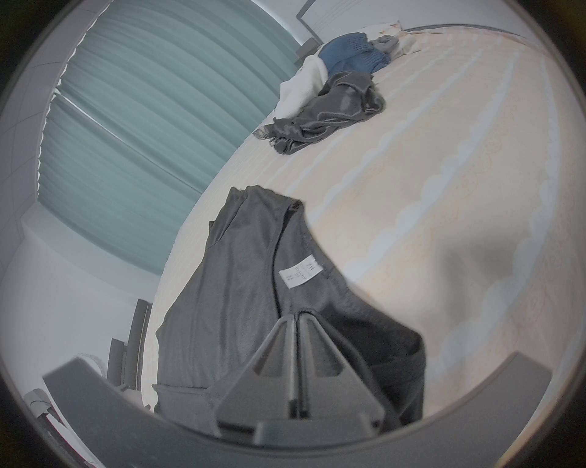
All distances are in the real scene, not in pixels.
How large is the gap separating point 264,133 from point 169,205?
1.731 m

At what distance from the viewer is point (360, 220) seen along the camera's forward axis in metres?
0.124

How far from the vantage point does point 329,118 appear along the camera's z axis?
207 millimetres

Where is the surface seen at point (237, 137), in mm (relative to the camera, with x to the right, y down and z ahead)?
(-507, -887, 1270)

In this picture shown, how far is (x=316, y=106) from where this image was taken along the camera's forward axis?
8.47 inches

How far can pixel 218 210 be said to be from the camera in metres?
0.456

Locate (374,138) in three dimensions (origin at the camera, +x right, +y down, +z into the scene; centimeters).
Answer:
(9.6, -11.1, 15.6)

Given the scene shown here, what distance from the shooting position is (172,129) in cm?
103.0

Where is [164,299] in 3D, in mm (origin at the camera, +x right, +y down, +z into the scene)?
(-559, 283, 539)

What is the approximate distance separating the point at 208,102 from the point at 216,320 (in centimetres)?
160.4

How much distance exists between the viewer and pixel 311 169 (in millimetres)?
213

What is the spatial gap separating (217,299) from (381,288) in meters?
0.224

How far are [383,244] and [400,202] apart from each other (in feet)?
0.120

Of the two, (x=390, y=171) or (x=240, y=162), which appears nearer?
(x=390, y=171)

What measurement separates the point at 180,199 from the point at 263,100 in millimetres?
1283

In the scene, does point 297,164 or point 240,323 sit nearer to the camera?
point 240,323

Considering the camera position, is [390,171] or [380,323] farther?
[390,171]

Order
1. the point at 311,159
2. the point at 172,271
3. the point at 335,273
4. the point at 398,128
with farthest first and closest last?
the point at 172,271
the point at 311,159
the point at 398,128
the point at 335,273

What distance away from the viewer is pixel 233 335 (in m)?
0.156

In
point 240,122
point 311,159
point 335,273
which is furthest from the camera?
point 240,122

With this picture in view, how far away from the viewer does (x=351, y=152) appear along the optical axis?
0.561 feet

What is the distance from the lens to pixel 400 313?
0.245ft

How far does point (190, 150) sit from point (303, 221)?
1.603 metres
